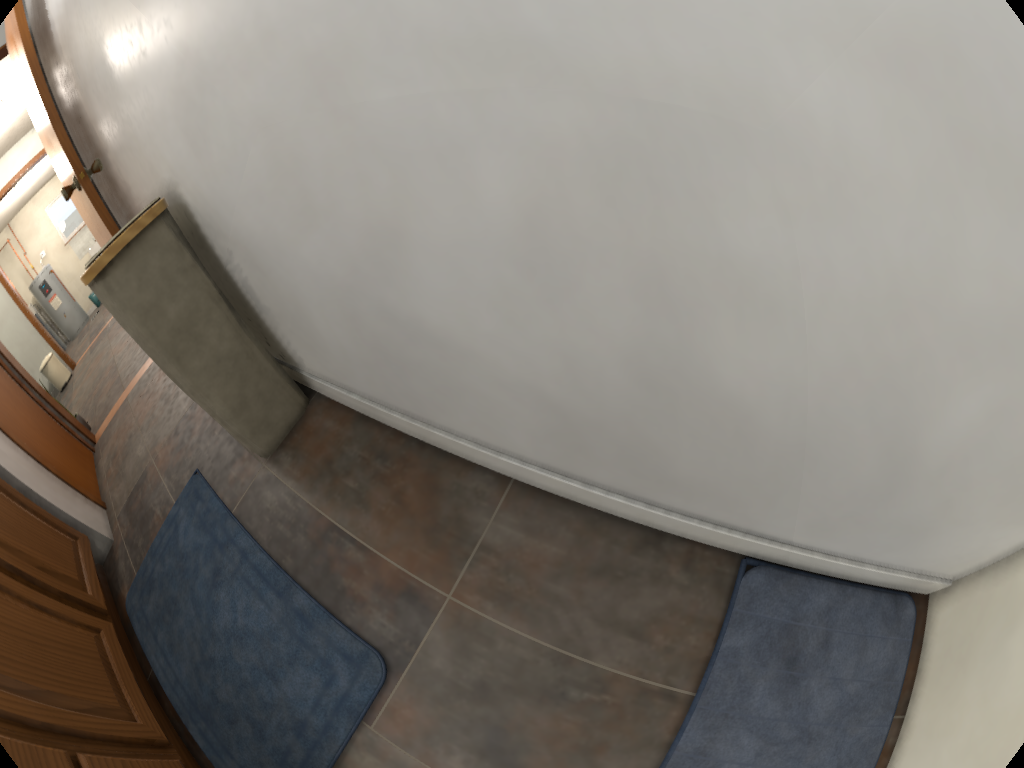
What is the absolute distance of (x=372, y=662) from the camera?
0.497 m

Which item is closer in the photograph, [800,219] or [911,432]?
[800,219]

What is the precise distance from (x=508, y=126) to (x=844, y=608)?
0.813 meters

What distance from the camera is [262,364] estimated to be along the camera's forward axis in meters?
0.757

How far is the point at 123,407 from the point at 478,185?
220.8 cm

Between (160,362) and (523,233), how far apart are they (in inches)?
30.65

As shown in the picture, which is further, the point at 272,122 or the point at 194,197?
the point at 194,197

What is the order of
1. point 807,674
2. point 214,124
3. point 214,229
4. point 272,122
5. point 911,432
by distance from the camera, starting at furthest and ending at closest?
point 214,229 > point 807,674 > point 214,124 > point 272,122 > point 911,432

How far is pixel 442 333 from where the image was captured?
1.417 feet

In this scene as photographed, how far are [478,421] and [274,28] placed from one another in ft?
1.872

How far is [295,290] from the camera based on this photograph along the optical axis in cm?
53.5

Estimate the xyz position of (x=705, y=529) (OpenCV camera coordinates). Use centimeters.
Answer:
(29.7, 22.4, 49.7)

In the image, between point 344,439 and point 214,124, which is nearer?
point 214,124

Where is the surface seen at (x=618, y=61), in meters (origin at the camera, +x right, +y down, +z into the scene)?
(0.056, -0.169, 0.141)

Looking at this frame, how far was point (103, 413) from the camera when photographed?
123.7cm

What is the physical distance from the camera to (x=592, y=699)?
426 mm

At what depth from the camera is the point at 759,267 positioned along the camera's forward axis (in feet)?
0.640

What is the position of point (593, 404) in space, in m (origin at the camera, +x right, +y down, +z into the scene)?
(0.089, 0.022, 0.403)

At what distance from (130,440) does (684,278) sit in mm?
1964

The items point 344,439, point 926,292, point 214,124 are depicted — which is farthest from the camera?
point 344,439

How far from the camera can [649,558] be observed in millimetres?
554

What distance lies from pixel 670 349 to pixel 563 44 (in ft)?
0.772

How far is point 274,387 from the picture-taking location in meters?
0.801
